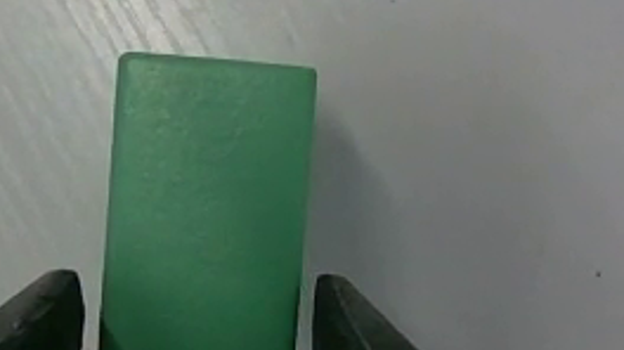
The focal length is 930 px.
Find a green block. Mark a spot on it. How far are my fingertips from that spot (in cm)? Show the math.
Where the fingertips would meet: pixel (192, 294), depth ≈ 14.9 cm
Green block: pixel (211, 133), depth ≈ 14.1 cm
Forward = object depth - fingertip depth = 14.1 - 14.9 = -0.8 cm
Right of the fingertips ≈ 0.3 cm
Down from the fingertips ≈ -2.5 cm
Total distance = √(forward² + right² + down²) = √((-0.8)² + 0.3² + (-2.5)²) = 2.6 cm
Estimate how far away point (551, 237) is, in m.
0.212
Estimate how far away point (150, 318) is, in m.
0.142
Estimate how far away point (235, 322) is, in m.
0.142
